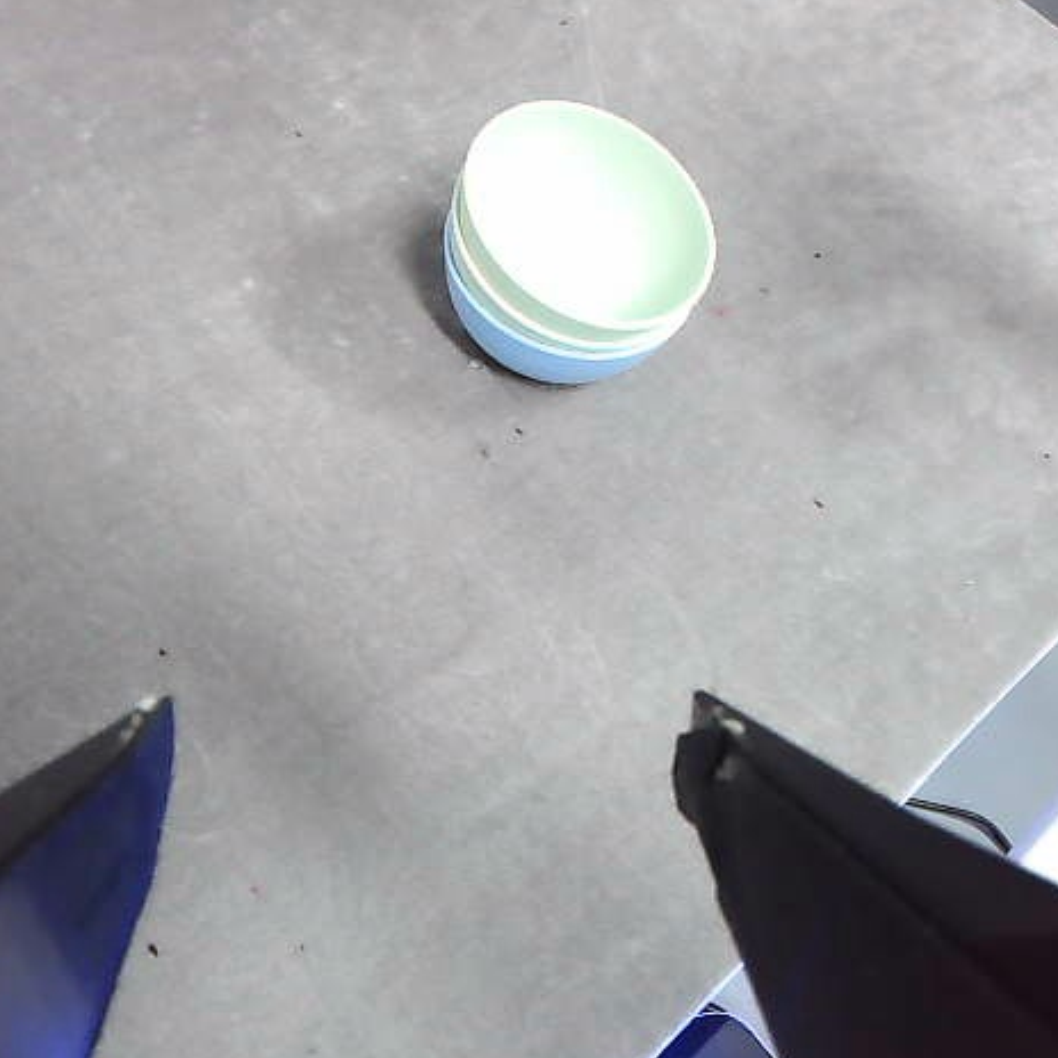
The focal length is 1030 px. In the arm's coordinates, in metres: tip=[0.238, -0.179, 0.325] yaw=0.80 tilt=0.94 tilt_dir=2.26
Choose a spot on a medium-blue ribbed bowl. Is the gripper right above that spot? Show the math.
Medium-blue ribbed bowl: at (491, 327)
Where the gripper would land: (321, 1037)
Offset right in the image ≈ 0.071 m
Offset up in the image ≈ 0.329 m
Image right, in the arm's axes = (cos(yaw), sin(yaw)) = (cos(0.80), sin(0.80)) = (0.697, 0.717)
Image up, in the arm's axes = (-sin(yaw), cos(yaw)) = (-0.717, 0.697)
Move = offset right · image right + offset up · image up = 0.071 · (0.697, 0.717) + 0.329 · (-0.717, 0.697) = (-0.186, 0.280) m
Target = tip + move = (0.238, -0.179) + (-0.186, 0.280) = (0.052, 0.101) m
Length of the move = √((-0.186)² + 0.280²) = 0.336 m
Lined up (within 0.02 m)? 0.336 ≥ 0.02, so no
